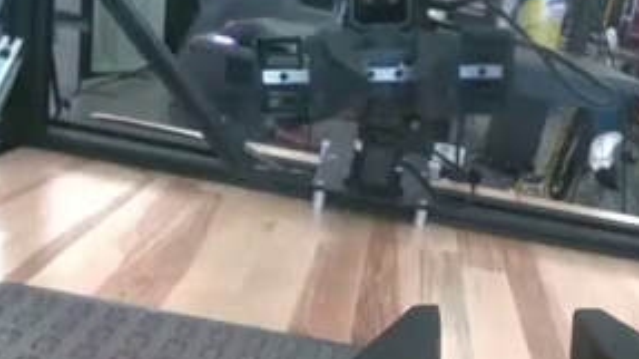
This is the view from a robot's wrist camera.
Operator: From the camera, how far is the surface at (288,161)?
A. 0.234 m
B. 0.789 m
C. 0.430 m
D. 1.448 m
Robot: B. 0.789 m
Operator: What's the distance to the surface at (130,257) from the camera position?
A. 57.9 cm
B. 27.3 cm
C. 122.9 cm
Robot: A. 57.9 cm
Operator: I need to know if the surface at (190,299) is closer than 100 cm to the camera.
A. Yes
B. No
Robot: A. Yes
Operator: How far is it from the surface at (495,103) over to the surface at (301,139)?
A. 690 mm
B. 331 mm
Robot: B. 331 mm
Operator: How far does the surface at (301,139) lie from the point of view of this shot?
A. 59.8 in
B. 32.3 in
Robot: B. 32.3 in
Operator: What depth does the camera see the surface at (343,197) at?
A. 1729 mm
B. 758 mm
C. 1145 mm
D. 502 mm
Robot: B. 758 mm
